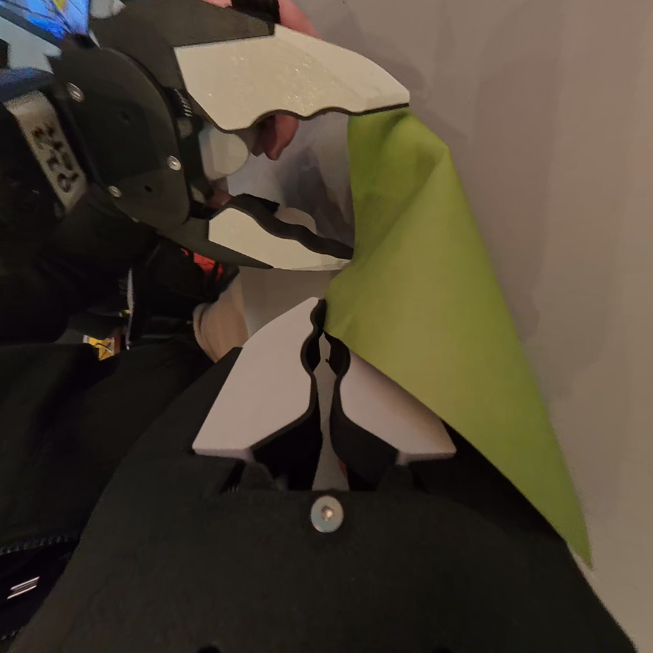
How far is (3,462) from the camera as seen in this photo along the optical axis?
0.191m

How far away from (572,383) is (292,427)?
0.099 m

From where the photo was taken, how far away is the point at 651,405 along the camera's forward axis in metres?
0.083

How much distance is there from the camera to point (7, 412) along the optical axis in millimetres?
215

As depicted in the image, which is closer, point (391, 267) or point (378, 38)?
point (391, 267)

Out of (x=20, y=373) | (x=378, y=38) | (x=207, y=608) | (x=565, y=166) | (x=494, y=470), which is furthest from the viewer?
(x=20, y=373)

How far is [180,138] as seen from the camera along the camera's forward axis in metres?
0.126

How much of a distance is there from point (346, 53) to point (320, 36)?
181mm

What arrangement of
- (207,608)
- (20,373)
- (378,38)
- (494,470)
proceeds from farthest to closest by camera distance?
(20,373) > (378,38) > (494,470) > (207,608)

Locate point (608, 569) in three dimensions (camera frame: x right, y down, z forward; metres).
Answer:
(0.089, 0.077, 0.086)

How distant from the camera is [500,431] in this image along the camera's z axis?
0.063 meters

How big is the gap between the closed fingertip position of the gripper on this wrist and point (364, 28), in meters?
0.199

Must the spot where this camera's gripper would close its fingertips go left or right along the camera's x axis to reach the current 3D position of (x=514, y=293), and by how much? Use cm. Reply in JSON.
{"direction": "right", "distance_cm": 7.6}

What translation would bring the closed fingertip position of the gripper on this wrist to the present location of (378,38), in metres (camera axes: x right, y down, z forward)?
(0.033, -0.175, 0.033)

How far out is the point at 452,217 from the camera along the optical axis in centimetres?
7.9

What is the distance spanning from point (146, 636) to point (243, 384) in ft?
0.163

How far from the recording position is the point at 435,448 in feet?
0.211

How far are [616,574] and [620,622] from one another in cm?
1.3

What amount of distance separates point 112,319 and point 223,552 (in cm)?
147.5

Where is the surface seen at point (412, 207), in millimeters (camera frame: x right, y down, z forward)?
(27, -37, 85)

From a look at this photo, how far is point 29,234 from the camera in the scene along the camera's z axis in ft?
0.323

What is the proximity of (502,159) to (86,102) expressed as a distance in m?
0.181

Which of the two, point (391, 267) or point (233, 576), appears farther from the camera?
point (391, 267)

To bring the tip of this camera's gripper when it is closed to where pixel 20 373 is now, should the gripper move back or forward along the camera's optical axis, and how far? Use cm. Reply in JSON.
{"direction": "forward", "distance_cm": 9.6}

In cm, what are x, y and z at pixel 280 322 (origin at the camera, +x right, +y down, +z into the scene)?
(-1.8, -0.1, 10.8)

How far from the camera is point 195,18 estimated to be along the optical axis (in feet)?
0.326

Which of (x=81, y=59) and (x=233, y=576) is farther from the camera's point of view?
(x=81, y=59)
